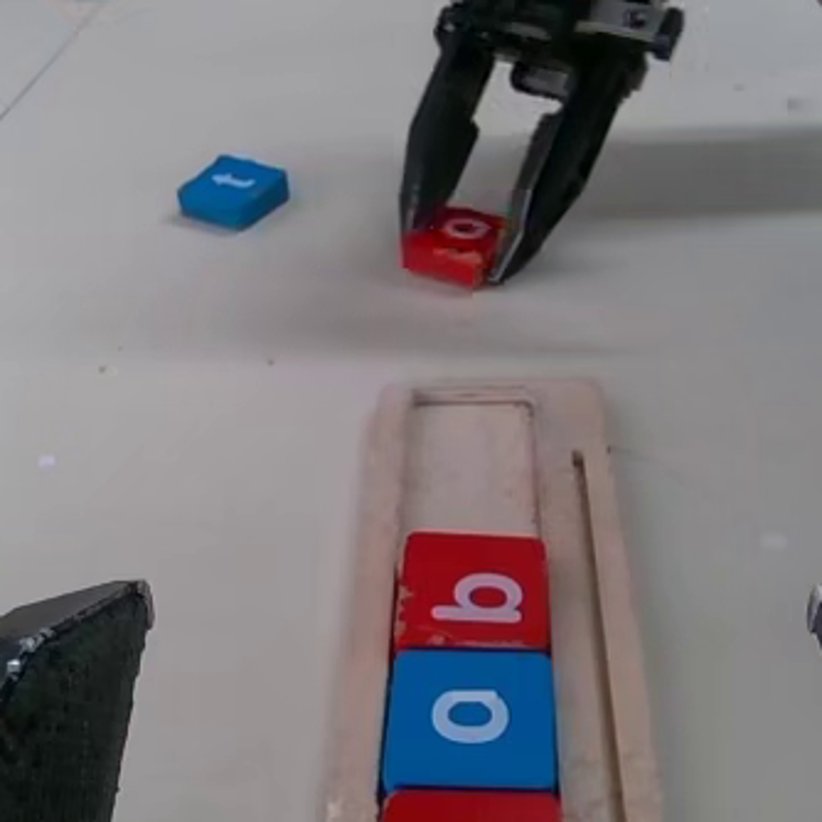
> Does the blue block at [473, 722] need a bigger clear spot on the shelf than the wooden tray at [461, 456] before the robot sets it down?
no
> Which would need the larger protective sleeve, the blue block at [473, 722] or the wooden tray at [461, 456]?
the wooden tray
